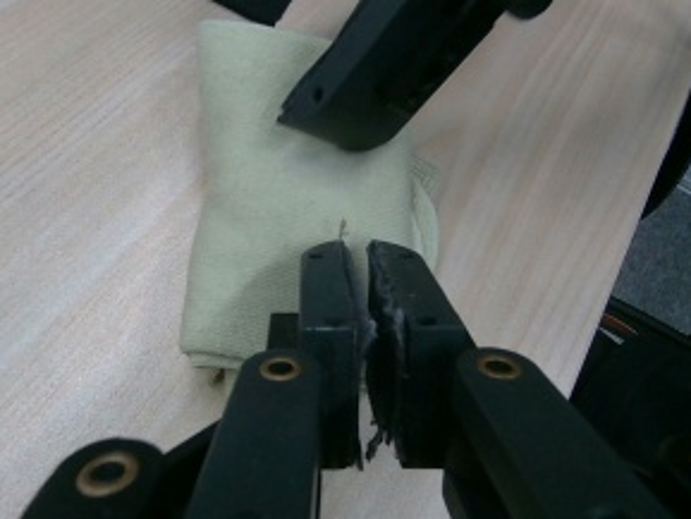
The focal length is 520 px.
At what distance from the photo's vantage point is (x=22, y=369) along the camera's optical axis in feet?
0.352

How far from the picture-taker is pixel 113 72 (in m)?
0.146

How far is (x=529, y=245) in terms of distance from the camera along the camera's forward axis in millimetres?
155

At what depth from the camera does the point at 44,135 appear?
13.2 cm

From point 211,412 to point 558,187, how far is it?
124 mm

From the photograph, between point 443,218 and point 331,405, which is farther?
point 443,218

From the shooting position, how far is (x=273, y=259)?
0.100 meters

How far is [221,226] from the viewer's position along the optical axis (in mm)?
106

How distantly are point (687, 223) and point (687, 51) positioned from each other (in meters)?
1.111

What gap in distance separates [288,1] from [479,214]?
0.261 feet

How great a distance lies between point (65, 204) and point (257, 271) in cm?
6.1

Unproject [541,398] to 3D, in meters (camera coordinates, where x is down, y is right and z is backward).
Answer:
(0.016, 0.022, -0.060)

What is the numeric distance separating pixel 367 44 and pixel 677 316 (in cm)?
114.3

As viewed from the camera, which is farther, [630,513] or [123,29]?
[123,29]

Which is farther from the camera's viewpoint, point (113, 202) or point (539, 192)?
point (539, 192)

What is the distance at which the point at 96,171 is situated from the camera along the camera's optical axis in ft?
0.431

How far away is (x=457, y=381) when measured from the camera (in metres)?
0.065

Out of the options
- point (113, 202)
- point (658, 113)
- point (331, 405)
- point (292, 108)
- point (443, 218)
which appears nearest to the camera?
point (331, 405)

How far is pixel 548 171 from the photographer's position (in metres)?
0.170

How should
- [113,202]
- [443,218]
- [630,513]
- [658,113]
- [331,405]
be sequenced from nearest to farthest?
[630,513], [331,405], [113,202], [443,218], [658,113]

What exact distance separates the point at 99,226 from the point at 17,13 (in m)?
0.077

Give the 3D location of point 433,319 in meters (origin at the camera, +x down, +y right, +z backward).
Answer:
(0.008, 0.012, -0.072)

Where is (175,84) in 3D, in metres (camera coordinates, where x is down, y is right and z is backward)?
(-0.051, -0.050, -0.149)
